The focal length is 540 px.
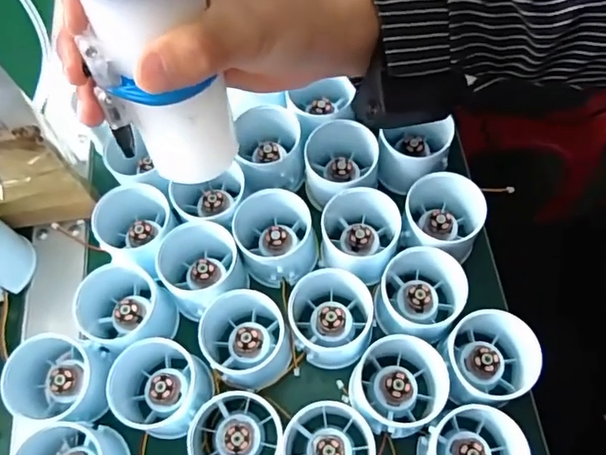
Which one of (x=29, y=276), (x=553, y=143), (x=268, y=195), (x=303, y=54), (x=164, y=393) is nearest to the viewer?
(x=303, y=54)

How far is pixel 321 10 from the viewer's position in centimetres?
28.3

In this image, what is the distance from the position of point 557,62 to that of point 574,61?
1.1 centimetres

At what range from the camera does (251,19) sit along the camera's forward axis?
25.6 centimetres

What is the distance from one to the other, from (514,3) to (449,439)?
265 millimetres

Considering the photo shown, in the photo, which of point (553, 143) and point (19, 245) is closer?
point (19, 245)

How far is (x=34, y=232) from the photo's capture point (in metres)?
0.413

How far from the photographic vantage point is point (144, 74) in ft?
0.754

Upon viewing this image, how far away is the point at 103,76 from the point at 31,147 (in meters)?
0.109

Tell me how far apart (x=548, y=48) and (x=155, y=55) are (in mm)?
253

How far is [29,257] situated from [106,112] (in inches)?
7.30

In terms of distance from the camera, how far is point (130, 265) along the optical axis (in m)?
0.353

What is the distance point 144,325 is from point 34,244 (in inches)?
5.01

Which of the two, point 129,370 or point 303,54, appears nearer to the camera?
point 303,54

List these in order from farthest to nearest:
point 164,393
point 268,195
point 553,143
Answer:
point 553,143, point 268,195, point 164,393

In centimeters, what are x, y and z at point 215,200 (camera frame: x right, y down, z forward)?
(-6.3, -1.9, 38.3)

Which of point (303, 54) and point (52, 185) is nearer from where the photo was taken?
point (303, 54)

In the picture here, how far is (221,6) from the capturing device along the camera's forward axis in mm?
252

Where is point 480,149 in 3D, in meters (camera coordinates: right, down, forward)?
(0.283, -0.124, 0.852)

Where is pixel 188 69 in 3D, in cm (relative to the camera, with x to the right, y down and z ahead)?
(-5.0, -6.9, 23.4)

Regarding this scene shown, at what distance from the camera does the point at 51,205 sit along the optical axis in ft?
1.280

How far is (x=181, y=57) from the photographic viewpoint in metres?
0.231

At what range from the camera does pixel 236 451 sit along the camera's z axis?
12.33 inches
